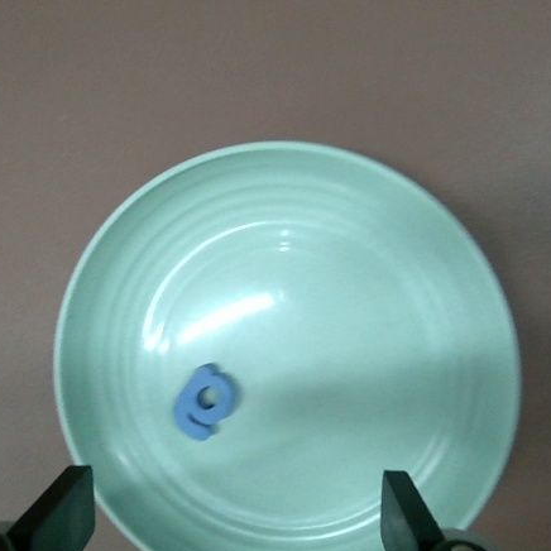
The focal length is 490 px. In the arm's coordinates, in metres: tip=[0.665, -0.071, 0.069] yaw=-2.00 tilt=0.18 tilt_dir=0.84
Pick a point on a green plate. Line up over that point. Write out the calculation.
Green plate: pixel (292, 266)
Spot straight below the gripper: (272, 435)
Gap right in the image ≈ 0.012 m
Gap up in the image ≈ 0.079 m
Image right, in the arm's axes = (cos(yaw), sin(yaw)) = (cos(-2.00), sin(-2.00)) = (-0.416, -0.909)
Image up, in the arm's axes = (-sin(yaw), cos(yaw)) = (0.909, -0.416)
Move = gap right * image right + gap up * image up = 0.012 * (-0.416, -0.909) + 0.079 * (0.909, -0.416) = (0.067, -0.044) m
New position = tip + move = (0.665, -0.071) + (0.067, -0.044) = (0.732, -0.115) m
Length of the move = sqrt(0.067^2 + (-0.044)^2) = 0.080 m
Lined up already (within 0.02 m)? 0.080 >= 0.02, so no
